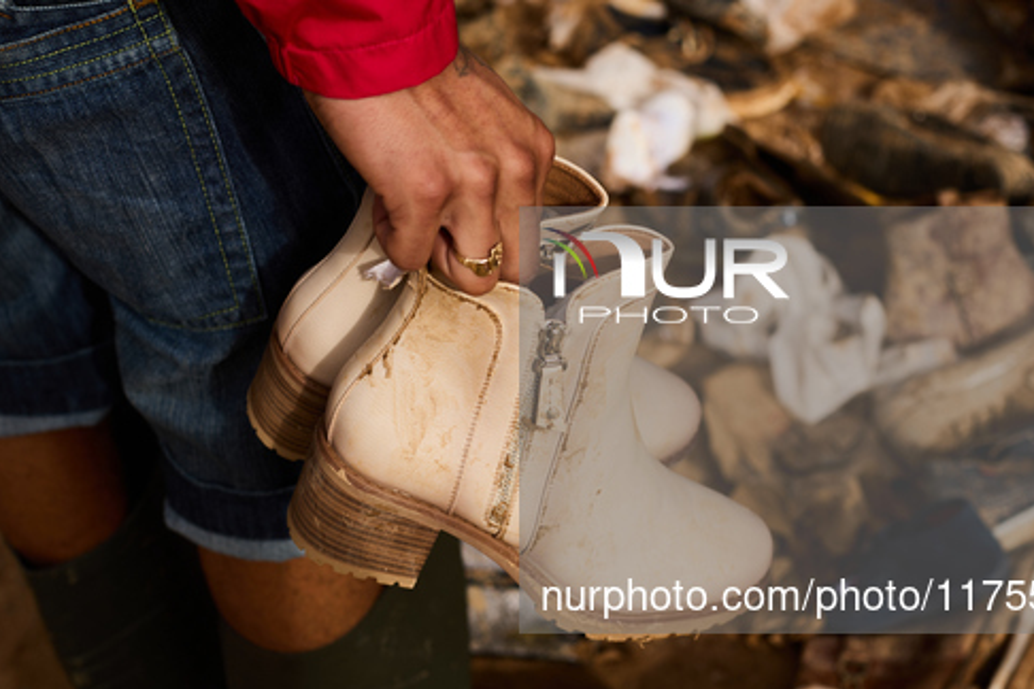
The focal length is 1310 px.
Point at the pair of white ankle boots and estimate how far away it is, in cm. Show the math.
Pixel: (501, 437)
Endpoints: (279, 322), (764, 568)
Apparent span = sqrt((764 - 279)^2 + (568 - 322)^2) = 544 px
Real span ≈ 27.4 cm
Depth = focal length * real span / apparent span = 1310 * 27.4 / 544 = 66.0 cm
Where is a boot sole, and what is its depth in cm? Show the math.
Pixel: (409, 536)
Endpoints: (294, 494), (724, 622)
Apparent span = sqrt((724 - 294)^2 + (622 - 494)^2) = 449 px
Real span ≈ 22.7 cm
Depth = focal length * real span / apparent span = 1310 * 22.7 / 449 = 66.2 cm
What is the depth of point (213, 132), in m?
0.606
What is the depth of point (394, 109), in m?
0.549
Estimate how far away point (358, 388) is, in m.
0.636
